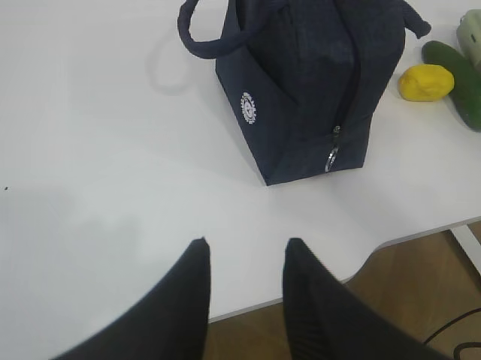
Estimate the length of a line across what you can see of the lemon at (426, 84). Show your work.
Real size ≈ 4.9 cm
Opposite edges: (426, 64), (426, 100)
Size in pixels = 100 - 64 = 36 px
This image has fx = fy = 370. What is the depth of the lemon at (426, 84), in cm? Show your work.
Distance from the camera = focal length · real size / size in pixels = 370 · 4.9 / 36 = 50.4 cm
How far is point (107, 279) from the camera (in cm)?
37.2
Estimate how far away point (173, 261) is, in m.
0.39
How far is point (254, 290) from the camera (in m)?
0.37
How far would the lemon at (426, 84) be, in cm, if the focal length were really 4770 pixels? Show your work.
Distance from the camera = focal length · real size / size in pixels = 4770 · 4.9 / 36 = 649.2 cm
